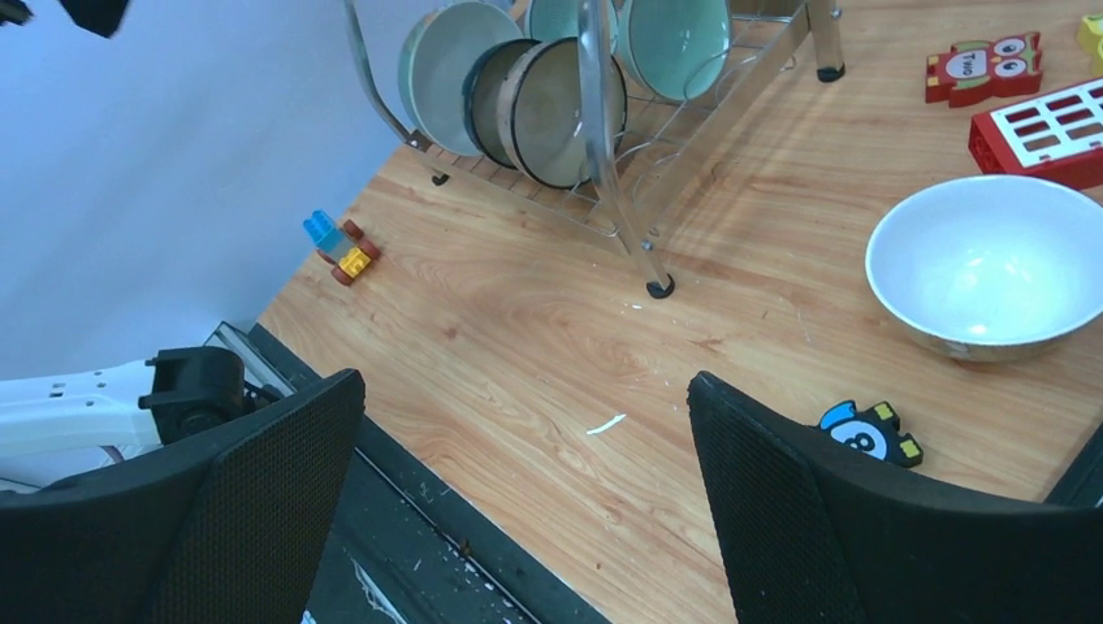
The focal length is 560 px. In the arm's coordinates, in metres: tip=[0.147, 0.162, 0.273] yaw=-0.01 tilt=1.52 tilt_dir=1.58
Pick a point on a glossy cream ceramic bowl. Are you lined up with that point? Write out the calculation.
Glossy cream ceramic bowl: at (986, 250)
Spot straight below the gripper: (738, 575)
Gap right in the picture ~ 0.192 m
Gap up in the picture ~ 0.162 m
Picture right, in the arm's axes = (cos(yaw), sin(yaw)) = (cos(-0.01), sin(-0.01)) = (1.000, -0.010)
Picture up, in the arm's axes = (-sin(yaw), cos(yaw)) = (0.010, 1.000)
Move = gap right * picture right + gap up * picture up = 0.192 * (1.000, -0.010) + 0.162 * (0.010, 1.000) = (0.194, 0.160) m
Goal = tip + move = (0.147, 0.162) + (0.194, 0.160) = (0.341, 0.322) m
Length of the move = sqrt(0.194**2 + 0.160**2) = 0.251 m
Lined up (within 0.02 m)? 0.251 >= 0.02, so no
